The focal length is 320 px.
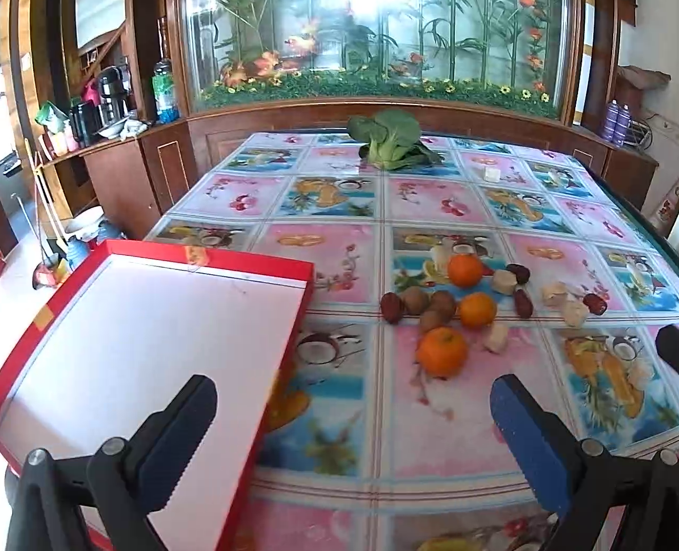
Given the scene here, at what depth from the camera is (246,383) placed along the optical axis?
21.0 centimetres

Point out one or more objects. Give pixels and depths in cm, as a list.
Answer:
- small white block [489,173]: 47.6 cm
- fruit-print tablecloth [356,435]: 18.5 cm
- white floor [146,351]: 22.6 cm
- leafy green vegetable [389,143]: 47.8 cm

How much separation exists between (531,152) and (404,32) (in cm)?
90.1

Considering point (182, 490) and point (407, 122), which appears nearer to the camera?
point (182, 490)

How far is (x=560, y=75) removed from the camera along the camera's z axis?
1.038 meters

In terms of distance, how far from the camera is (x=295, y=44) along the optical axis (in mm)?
1093

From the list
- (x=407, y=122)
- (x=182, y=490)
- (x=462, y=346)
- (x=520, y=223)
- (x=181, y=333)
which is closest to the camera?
(x=182, y=490)

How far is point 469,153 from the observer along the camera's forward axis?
1.877 feet

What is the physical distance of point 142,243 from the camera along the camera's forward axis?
0.990 feet

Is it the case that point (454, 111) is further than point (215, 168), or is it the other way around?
point (454, 111)

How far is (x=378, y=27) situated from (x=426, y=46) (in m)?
0.220

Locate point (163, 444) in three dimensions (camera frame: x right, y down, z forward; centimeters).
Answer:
(-4.7, 4.3, 6.7)

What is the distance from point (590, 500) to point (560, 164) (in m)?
0.733

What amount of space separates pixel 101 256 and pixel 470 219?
0.451 metres

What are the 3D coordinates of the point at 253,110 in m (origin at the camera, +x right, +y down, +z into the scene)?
(-0.373, -0.709, 1.223)

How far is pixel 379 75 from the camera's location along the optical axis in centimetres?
119.0

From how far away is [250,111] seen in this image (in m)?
1.229

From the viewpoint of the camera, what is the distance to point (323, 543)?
0.426 feet
